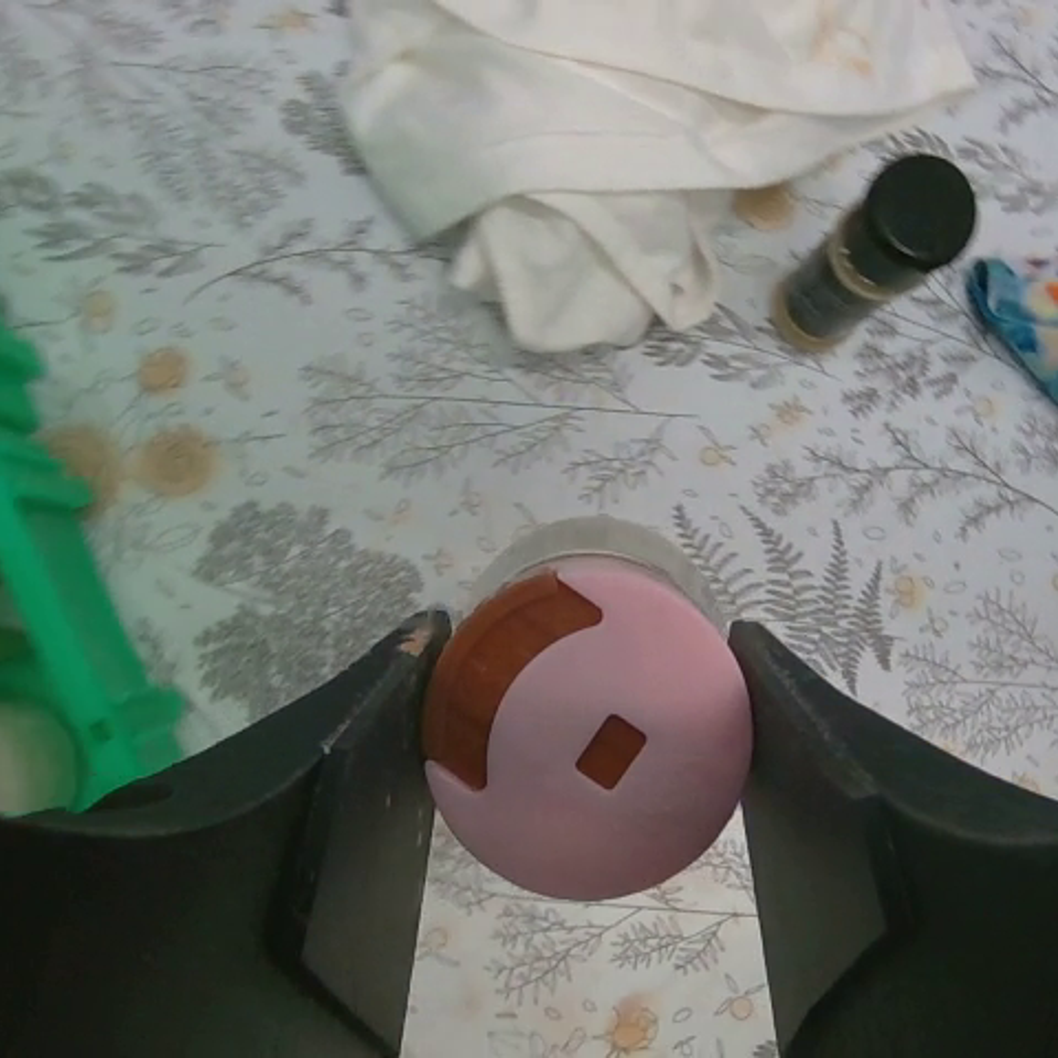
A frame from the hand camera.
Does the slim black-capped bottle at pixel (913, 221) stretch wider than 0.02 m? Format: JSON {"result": true}
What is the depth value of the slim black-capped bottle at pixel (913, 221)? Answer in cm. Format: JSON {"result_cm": 29.1}
